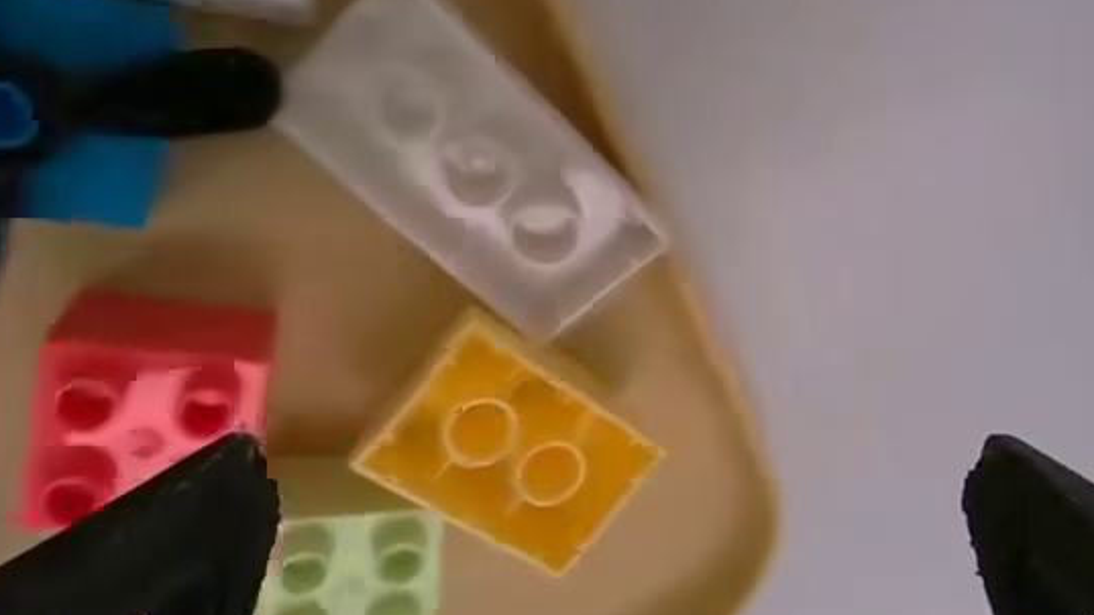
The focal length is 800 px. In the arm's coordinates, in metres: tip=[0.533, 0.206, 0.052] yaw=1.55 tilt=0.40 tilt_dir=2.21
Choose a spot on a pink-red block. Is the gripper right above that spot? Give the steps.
Pink-red block: pixel (143, 402)
Going straight down, the gripper lands at: (526, 332)
Error right in the image: about -0.060 m
Error up in the image: about -0.003 m
Image right, in the arm's axes = (cos(yaw), sin(yaw)) = (cos(1.55), sin(1.55)) = (0.021, 1.000)
Image up, in the arm's axes = (-sin(yaw), cos(yaw)) = (-1.000, 0.021)
Move = error right * image right + error up * image up = -0.060 * (0.021, 1.000) + (-0.003) * (-1.000, 0.021) = (0.002, -0.060) m
New position = tip + move = (0.533, 0.206) + (0.002, -0.060) = (0.535, 0.146) m
Length of the move = sqrt(0.002^2 + (-0.060)^2) = 0.060 m
Lined up (within 0.02 m)? 0.060 >= 0.02, so no
